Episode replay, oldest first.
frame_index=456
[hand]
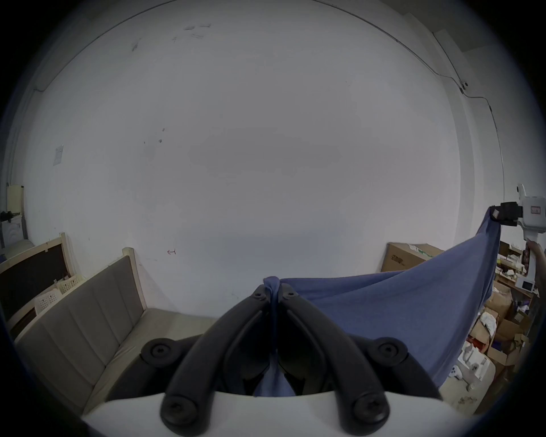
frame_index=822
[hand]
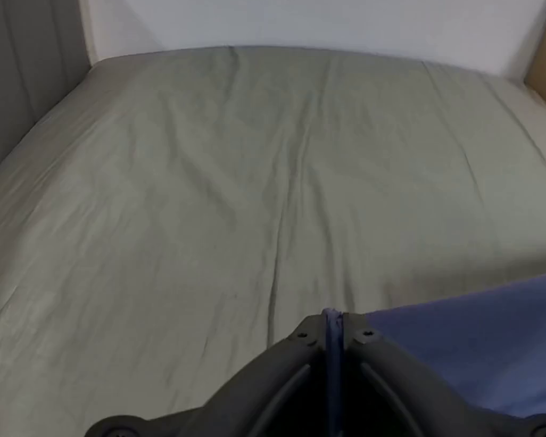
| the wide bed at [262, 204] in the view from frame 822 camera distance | 14 inches |
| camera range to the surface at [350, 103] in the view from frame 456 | 27 inches |
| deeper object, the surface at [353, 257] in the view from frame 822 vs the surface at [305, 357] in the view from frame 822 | the surface at [353, 257] in the view from frame 822 |
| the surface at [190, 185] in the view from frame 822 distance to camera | 15 inches |
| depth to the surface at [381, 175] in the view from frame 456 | 31 inches |
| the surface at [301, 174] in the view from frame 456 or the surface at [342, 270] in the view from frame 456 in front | the surface at [301, 174] in the view from frame 456 |
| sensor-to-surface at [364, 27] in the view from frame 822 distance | 29 inches |
